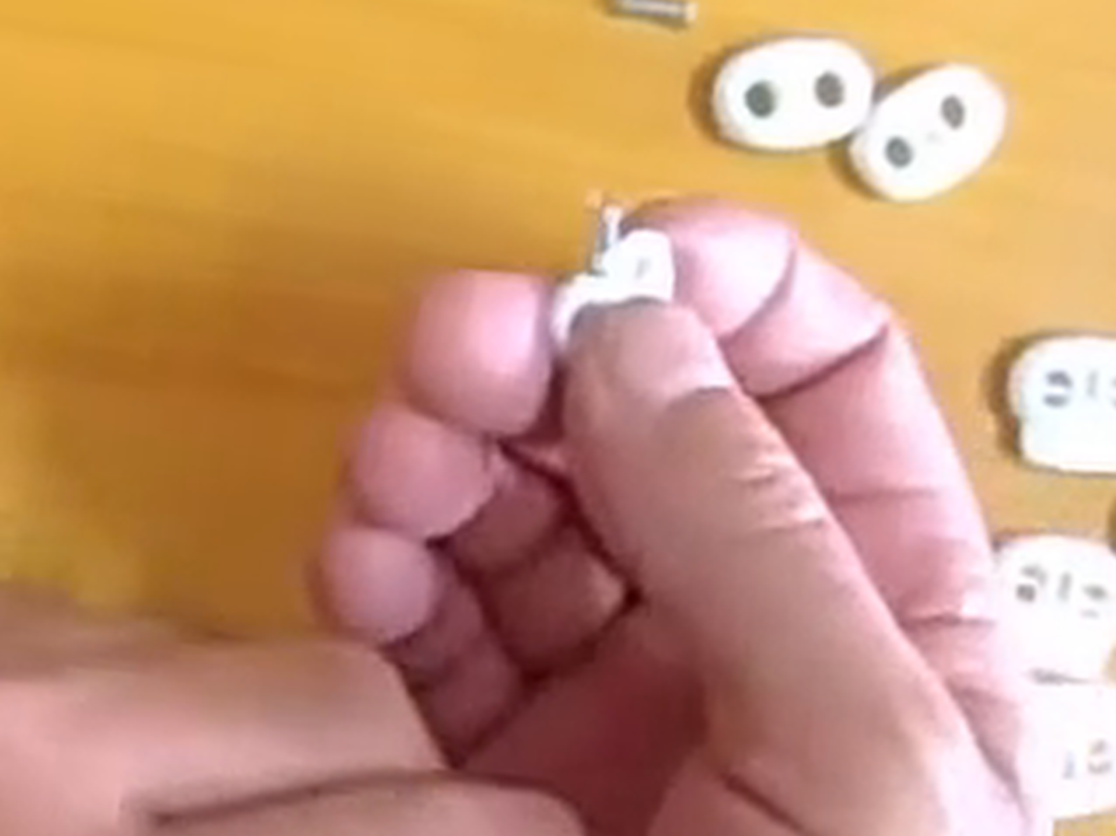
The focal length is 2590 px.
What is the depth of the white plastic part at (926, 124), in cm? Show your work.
Edges: (848, 141), (1002, 140)
True size ≈ 2.2 cm
Apparent size = √((1002 − 848)² + (141 − 140)²) = 154 px
Depth = focal length × true size ÷ apparent size = 2590 × 2.2 ÷ 154 = 37.0 cm
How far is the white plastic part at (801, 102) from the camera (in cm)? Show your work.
Edges: (705, 93), (876, 91)
True size ≈ 2.5 cm
Apparent size = √((876 − 705)² + (93 − 91)²) = 171 px
Depth = focal length × true size ÷ apparent size = 2590 × 2.5 ÷ 171 = 37.9 cm
